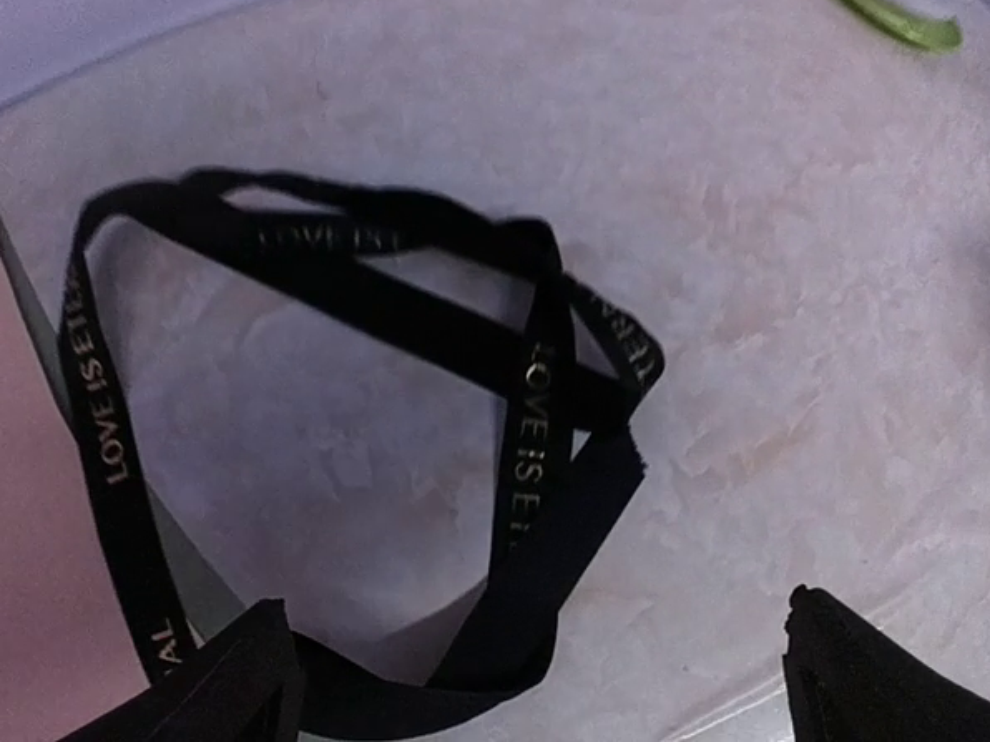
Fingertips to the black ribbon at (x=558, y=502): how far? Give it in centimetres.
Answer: 10.5
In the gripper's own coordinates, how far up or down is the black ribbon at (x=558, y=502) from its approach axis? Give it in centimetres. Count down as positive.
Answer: 4.9
